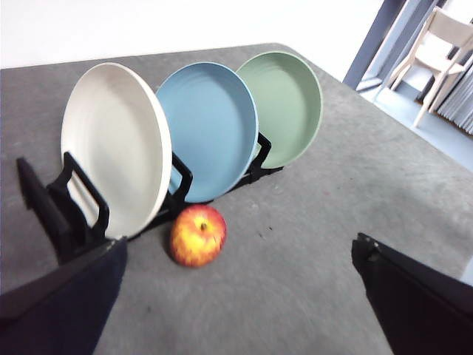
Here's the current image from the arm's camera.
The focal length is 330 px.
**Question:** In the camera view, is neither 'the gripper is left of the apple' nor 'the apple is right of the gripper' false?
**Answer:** No

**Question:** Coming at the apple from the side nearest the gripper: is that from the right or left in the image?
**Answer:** Right

